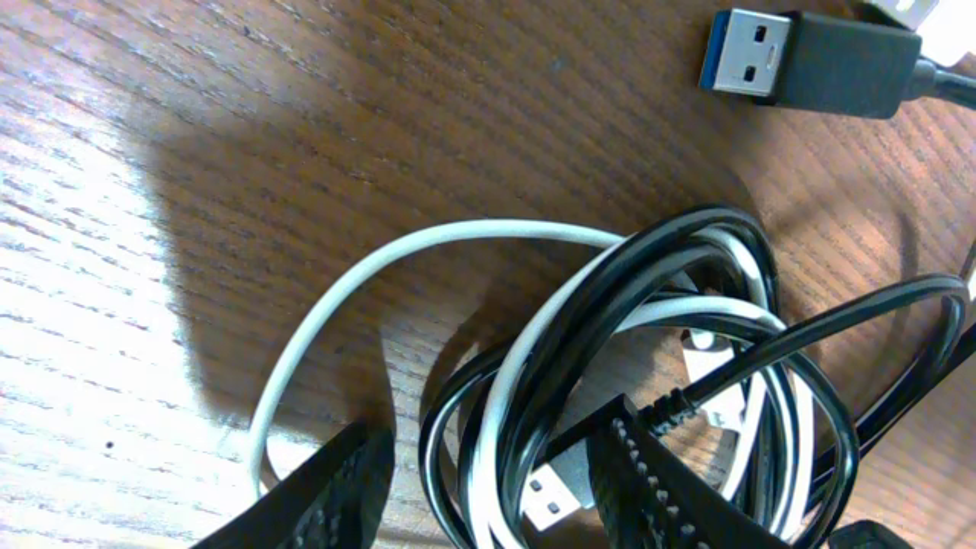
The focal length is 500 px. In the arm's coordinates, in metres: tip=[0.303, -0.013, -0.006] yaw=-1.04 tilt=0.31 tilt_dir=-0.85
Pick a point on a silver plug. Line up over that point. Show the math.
Silver plug: pixel (552, 496)
Spot straight below the gripper: (487, 450)
Offset right in the image ≈ 0.014 m
Offset up in the image ≈ -0.014 m
Image right, in the arm's axes = (cos(yaw), sin(yaw)) = (cos(-1.04), sin(-1.04)) = (0.506, -0.862)
Image up, in the arm's axes = (-sin(yaw), cos(yaw)) = (0.862, 0.506)
Move = offset right * image right + offset up * image up = 0.014 * (0.506, -0.862) + (-0.014) * (0.862, 0.506) = (-0.005, -0.019) m
New position = tip + move = (0.303, -0.013) + (-0.005, -0.019) = (0.298, -0.032) m
Distance to move = sqrt((-0.005)^2 + (-0.019)^2) = 0.01965 m
Lined up already (within 0.02 m)? 0.01965 < 0.02, so yes
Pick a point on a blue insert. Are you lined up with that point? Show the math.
Blue insert: pixel (714, 46)
Spot straight below the gripper: (487, 450)
Offset right in the image ≈ 0.040 m
Offset up in the image ≈ 0.072 m
Image right, in the arm's axes = (cos(yaw), sin(yaw)) = (cos(-1.04), sin(-1.04)) = (0.506, -0.862)
Image up, in the arm's axes = (-sin(yaw), cos(yaw)) = (0.862, 0.506)
Move = offset right * image right + offset up * image up = 0.040 * (0.506, -0.862) + 0.072 * (0.862, 0.506) = (0.082, 0.002) m
New position = tip + move = (0.303, -0.013) + (0.082, 0.002) = (0.385, -0.011) m
Distance to move = sqrt(0.082^2 + 0.002^2) = 0.082 m
Lined up (within 0.02 m)? 0.082 >= 0.02, so no
